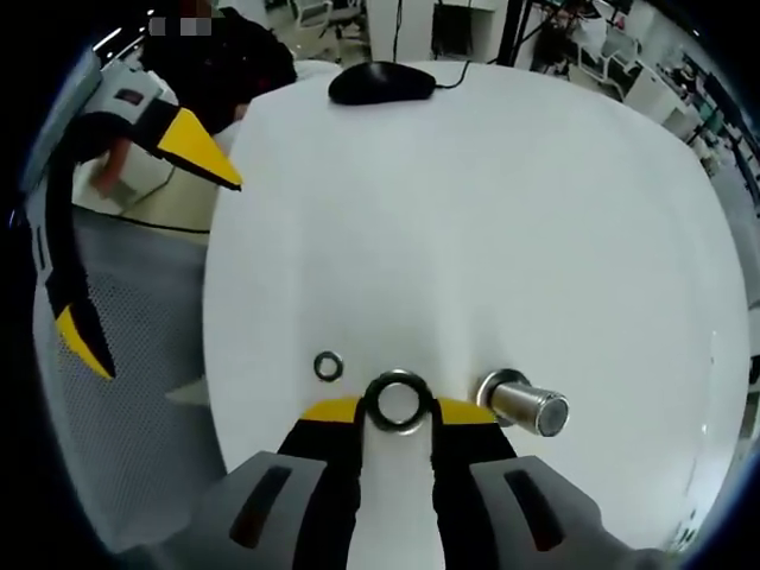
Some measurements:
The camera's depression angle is 74 degrees.
